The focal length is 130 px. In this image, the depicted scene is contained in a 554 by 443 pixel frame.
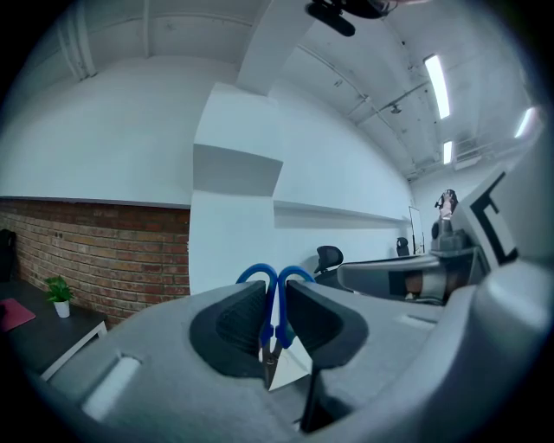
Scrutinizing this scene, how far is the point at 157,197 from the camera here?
492 millimetres

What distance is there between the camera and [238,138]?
507mm

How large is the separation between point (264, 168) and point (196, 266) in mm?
538

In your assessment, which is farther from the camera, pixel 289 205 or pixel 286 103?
pixel 286 103

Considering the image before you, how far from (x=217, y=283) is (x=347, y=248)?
1.22 meters

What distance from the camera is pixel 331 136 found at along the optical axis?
123.8cm

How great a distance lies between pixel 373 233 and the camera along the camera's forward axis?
1.56 metres

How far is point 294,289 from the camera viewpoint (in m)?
0.10

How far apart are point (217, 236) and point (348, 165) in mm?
1425

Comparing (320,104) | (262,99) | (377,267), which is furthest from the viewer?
(320,104)

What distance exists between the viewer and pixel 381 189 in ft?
5.39

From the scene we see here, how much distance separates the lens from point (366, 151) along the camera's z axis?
1.69 m

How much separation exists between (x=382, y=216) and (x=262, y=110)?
1861mm

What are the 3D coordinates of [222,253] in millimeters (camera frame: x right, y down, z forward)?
(-242, 152, 551)

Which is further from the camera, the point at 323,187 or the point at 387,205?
the point at 387,205

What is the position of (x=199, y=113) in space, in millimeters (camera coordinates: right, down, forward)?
(-512, -706, 647)

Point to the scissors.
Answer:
[280, 305]

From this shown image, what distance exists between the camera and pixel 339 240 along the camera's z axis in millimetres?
1189
